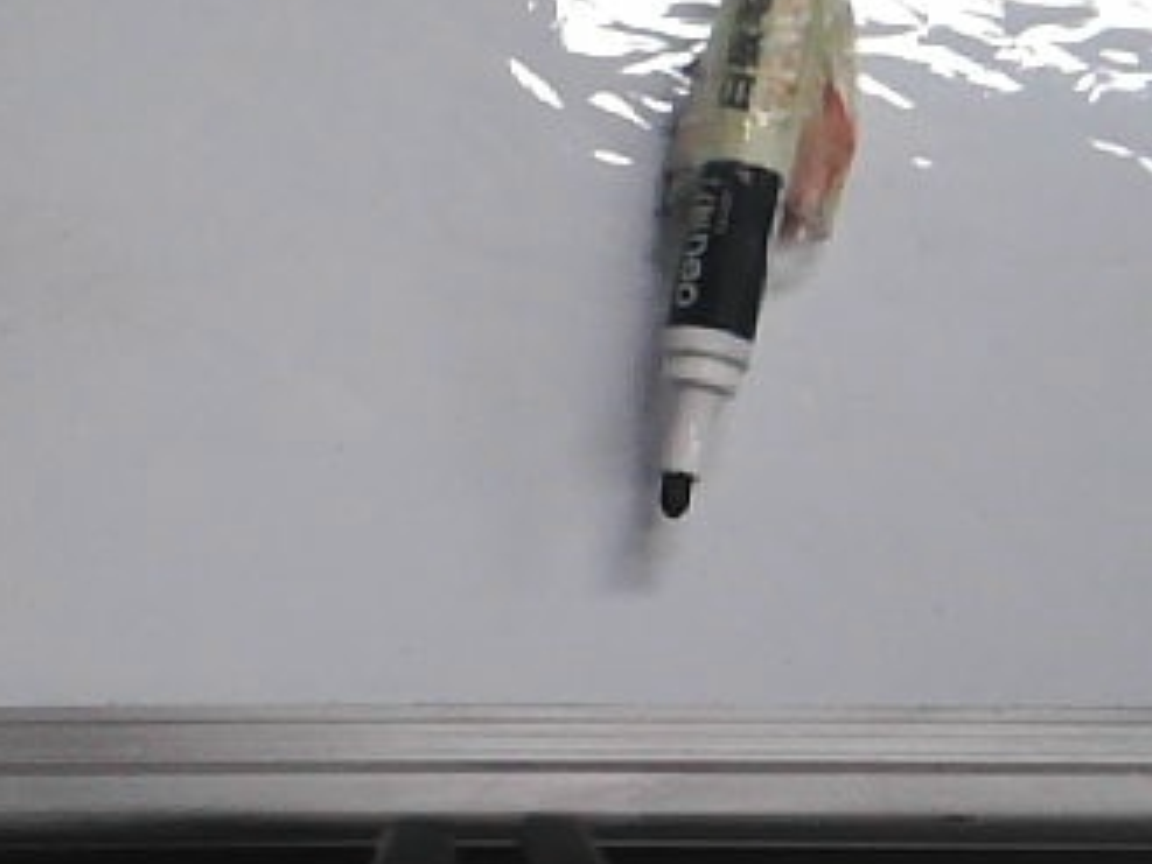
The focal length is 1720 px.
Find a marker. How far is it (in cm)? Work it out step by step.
Location: (768, 54)
Edges: (694, 98), (802, 127)
Apparent size = sqrt((802 - 694)^2 + (127 - 98)^2) = 112 px
Actual size: about 1.8 cm
Depth = focal length * actual size / apparent size = 1720 * 1.8 / 112 = 27.6 cm
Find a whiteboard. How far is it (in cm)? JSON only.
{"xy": [12, 173], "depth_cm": 29.5}
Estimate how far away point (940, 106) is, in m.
0.302
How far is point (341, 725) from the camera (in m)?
0.274
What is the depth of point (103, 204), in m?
0.294
